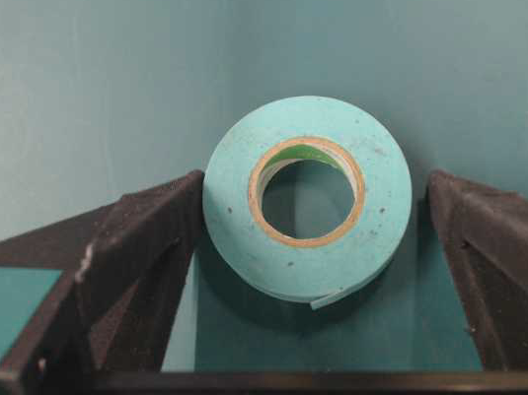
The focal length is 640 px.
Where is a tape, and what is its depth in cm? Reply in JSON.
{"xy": [317, 271], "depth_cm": 15.6}
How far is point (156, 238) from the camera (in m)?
0.13
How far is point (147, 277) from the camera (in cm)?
13.0
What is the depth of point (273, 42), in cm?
19.0
